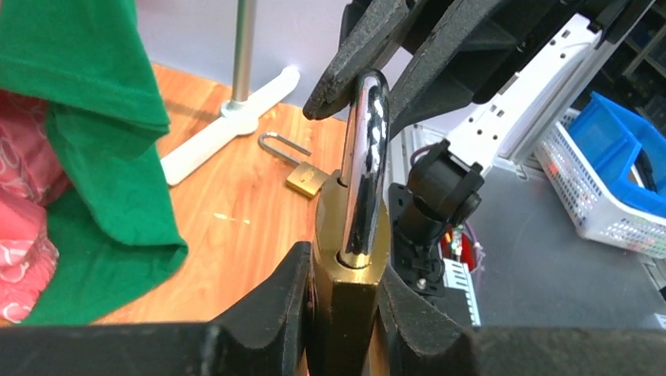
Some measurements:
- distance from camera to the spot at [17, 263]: 31.9 cm.
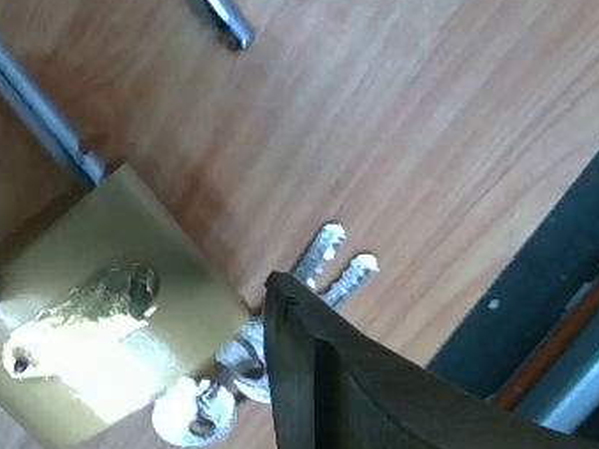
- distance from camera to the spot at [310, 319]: 12.0 cm.
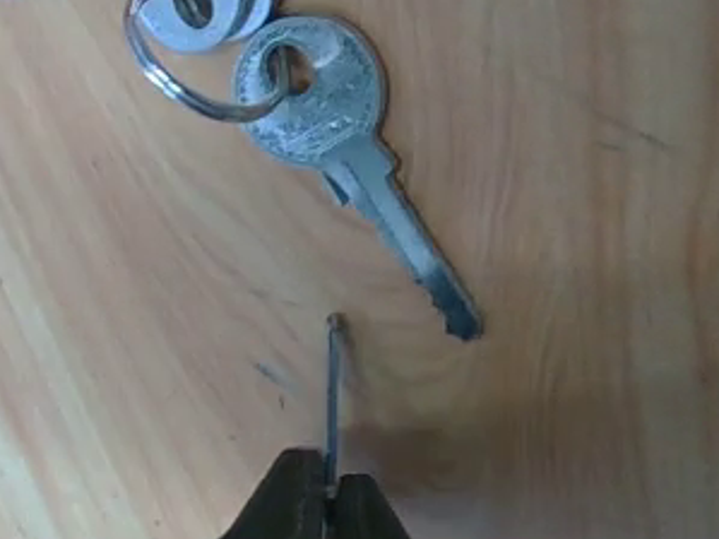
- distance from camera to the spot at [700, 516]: 12.3 cm.
